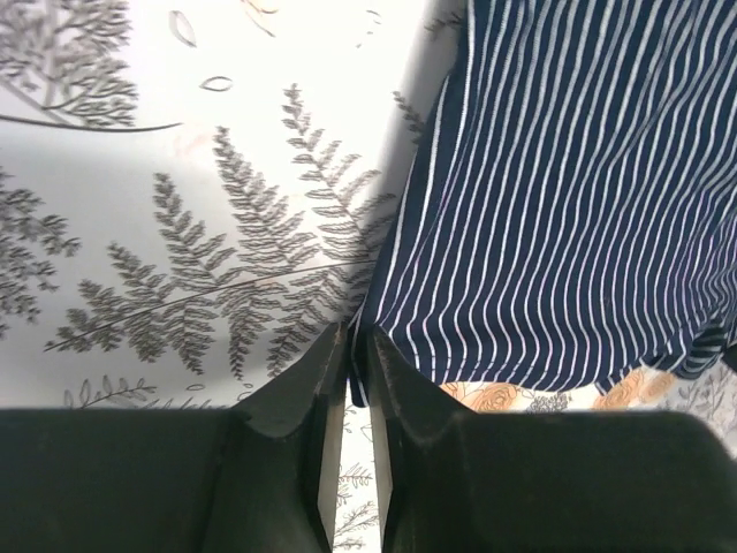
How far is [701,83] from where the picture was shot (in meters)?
0.162

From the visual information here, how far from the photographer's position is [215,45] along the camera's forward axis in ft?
0.318

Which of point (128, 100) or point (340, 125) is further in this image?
point (340, 125)

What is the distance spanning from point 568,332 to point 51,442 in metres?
0.196

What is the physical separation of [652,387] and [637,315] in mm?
104

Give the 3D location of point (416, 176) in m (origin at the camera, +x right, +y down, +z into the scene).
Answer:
(0.017, -0.030, 0.133)

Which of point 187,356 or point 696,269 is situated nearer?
point 187,356

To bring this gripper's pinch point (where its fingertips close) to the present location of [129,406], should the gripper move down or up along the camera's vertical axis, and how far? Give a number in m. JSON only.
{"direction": "down", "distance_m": 0.019}

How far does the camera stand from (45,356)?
115 mm

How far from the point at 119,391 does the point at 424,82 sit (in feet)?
0.398

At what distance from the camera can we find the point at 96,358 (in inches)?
4.76

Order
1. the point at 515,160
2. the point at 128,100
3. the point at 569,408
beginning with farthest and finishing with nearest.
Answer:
1. the point at 569,408
2. the point at 515,160
3. the point at 128,100

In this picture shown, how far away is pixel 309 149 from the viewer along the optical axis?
0.117 meters

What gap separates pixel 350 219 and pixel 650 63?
0.114 meters

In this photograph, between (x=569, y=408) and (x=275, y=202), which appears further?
(x=569, y=408)

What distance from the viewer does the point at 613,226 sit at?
0.178m

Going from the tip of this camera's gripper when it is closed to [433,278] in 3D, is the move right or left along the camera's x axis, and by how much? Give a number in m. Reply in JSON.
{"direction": "right", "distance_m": 0.027}

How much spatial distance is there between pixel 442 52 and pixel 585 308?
0.418ft

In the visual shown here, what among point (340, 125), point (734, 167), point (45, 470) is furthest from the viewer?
point (734, 167)

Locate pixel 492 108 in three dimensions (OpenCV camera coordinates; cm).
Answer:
(3.9, -5.1, 13.3)

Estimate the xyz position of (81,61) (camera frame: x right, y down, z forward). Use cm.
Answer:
(-5.5, -4.4, 8.9)

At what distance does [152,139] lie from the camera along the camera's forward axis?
10.1cm

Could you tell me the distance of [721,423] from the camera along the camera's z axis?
37.8 centimetres

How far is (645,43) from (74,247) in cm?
17.7

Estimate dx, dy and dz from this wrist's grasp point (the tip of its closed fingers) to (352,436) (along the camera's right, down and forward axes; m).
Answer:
(-0.001, 0.045, 0.032)

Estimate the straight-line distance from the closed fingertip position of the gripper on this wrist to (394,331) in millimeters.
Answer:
16

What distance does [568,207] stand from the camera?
6.45 inches
